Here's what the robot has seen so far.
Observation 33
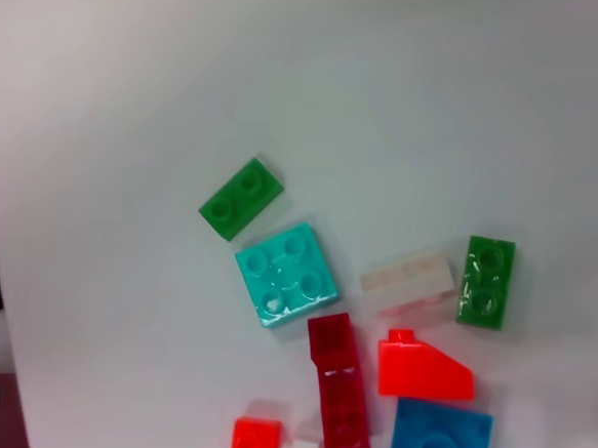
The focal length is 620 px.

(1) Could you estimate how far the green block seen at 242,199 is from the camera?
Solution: 244 mm
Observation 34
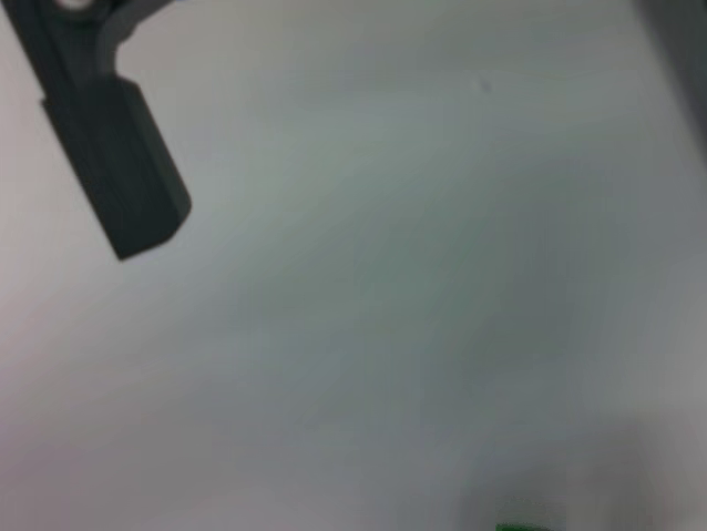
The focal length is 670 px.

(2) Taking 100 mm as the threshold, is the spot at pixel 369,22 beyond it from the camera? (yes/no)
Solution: Yes
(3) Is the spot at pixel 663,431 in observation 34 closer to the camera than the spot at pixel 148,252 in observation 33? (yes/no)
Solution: Yes
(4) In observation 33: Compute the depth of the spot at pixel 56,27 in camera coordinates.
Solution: 289 mm
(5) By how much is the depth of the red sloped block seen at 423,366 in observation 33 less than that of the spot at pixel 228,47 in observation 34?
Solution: 33 mm
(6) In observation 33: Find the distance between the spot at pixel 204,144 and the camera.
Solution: 262 mm
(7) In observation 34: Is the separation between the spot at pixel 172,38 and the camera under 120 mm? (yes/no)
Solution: No
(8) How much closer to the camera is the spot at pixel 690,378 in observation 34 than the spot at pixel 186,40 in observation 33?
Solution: 68 mm
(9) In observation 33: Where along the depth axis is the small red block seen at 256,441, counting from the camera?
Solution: 224 mm
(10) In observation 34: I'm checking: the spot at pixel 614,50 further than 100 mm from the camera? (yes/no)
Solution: Yes
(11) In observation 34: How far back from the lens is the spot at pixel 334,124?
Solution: 237 mm
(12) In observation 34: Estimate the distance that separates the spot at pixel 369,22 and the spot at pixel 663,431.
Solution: 170 mm
